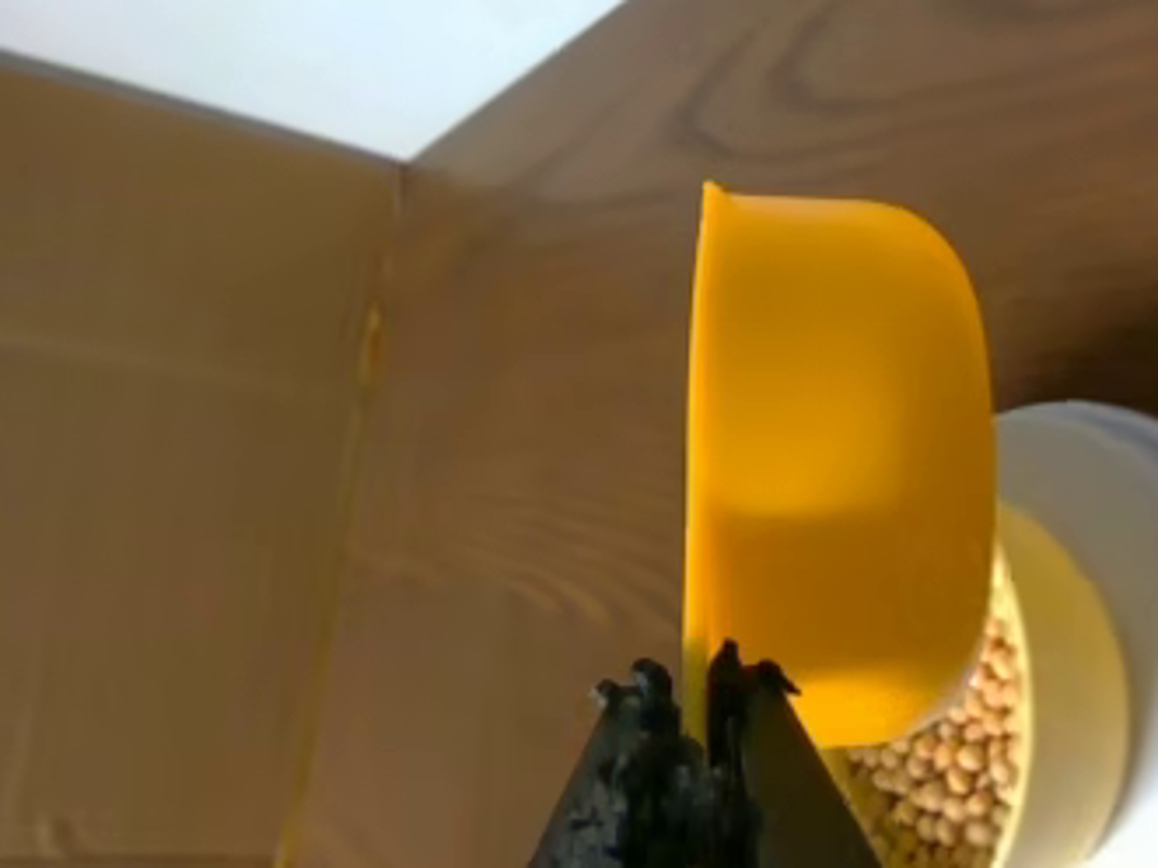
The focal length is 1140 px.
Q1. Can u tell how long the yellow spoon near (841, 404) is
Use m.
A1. ~0.058 meters

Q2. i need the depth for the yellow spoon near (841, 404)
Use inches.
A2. ~4.5 inches

